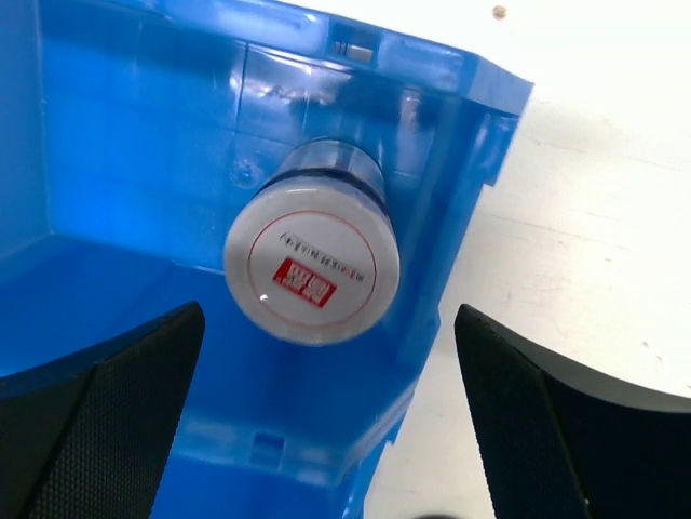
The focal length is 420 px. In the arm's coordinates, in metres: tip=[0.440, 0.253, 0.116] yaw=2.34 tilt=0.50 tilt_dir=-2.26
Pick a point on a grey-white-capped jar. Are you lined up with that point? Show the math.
Grey-white-capped jar: pixel (312, 257)
Where the gripper would land: (328, 310)
Offset right in the image ≈ -0.005 m
Offset up in the image ≈ 0.020 m
Image right, in the arm's axes = (cos(yaw), sin(yaw)) = (cos(2.34), sin(2.34)) = (-0.696, 0.718)
Image up, in the arm's axes = (-sin(yaw), cos(yaw)) = (-0.718, -0.696)
Move = offset right · image right + offset up · image up = -0.005 · (-0.696, 0.718) + 0.020 · (-0.718, -0.696) = (-0.011, -0.018) m
Goal = tip + move = (0.440, 0.253) + (-0.011, -0.018) = (0.429, 0.235) m
Length of the move = √((-0.011)² + (-0.018)²) = 0.021 m
Lined up (within 0.02 m)? 0.021 ≥ 0.02, so no
